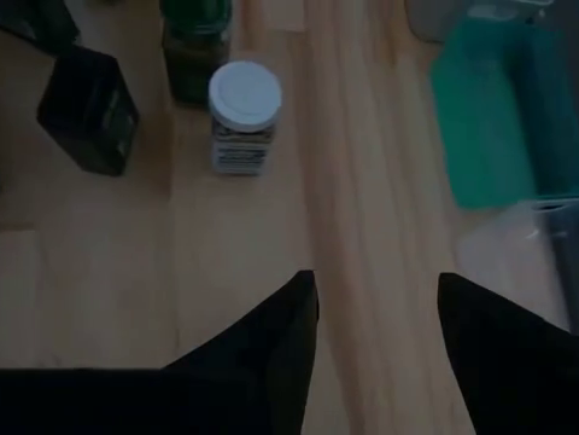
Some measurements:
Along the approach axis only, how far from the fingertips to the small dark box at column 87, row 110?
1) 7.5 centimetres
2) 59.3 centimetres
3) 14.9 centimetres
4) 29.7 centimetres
3
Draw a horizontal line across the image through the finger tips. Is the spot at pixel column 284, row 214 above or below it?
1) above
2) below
1
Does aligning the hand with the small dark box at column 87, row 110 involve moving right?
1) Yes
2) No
2
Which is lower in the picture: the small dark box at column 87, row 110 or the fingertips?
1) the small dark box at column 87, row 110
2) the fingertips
2
